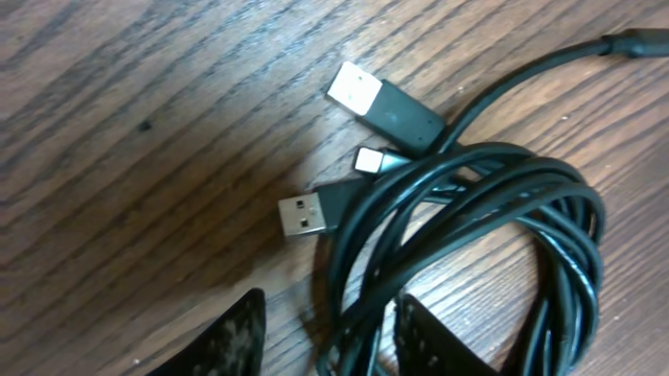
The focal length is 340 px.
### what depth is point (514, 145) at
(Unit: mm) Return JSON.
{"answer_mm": 106}

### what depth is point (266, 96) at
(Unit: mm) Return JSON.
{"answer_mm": 100}

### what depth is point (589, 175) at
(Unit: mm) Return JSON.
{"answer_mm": 135}

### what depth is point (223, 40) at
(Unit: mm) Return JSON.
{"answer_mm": 94}

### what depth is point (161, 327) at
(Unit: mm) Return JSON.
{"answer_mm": 104}

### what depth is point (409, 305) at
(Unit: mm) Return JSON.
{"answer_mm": 82}

